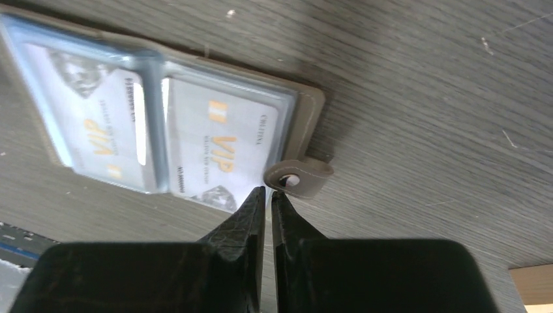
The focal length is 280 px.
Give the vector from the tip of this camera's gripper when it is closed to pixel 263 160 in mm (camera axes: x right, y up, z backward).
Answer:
(-2, 18, 5)

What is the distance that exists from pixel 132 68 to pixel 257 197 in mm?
78

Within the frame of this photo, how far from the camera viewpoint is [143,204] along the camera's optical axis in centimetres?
21.3

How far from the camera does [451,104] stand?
0.381 feet

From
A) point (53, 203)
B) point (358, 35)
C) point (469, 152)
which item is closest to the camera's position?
point (358, 35)

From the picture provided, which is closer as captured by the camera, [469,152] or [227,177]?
[469,152]

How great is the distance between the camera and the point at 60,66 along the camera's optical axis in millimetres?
125

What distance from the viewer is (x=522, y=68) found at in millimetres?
102

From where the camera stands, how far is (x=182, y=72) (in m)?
0.121

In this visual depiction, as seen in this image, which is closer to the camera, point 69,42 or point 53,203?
point 69,42

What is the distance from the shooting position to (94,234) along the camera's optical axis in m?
0.265

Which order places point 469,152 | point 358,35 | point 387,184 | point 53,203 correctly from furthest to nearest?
point 53,203 → point 387,184 → point 469,152 → point 358,35

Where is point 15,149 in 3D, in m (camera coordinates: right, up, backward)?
(-0.182, 0.007, -0.197)

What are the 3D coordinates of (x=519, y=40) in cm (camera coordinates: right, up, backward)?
(8.5, 4.1, -9.7)

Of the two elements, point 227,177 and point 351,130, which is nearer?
point 351,130

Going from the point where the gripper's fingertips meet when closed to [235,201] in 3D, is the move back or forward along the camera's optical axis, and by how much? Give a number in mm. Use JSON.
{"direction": "forward", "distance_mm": 22}

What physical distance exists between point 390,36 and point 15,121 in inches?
8.67

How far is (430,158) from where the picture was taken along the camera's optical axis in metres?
0.136

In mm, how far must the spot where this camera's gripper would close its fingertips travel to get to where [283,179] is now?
15

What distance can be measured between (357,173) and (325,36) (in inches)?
2.93

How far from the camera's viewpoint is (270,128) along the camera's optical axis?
0.425 feet

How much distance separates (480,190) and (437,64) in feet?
0.254

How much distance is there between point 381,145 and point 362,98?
2.8 centimetres

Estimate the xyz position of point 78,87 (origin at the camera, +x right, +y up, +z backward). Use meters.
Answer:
(-0.091, 0.034, -0.131)

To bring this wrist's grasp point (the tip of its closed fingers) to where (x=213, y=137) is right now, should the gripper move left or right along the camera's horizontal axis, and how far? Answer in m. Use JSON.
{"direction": "left", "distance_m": 0.027}

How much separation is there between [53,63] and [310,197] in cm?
13.7

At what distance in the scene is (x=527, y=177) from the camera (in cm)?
13.3
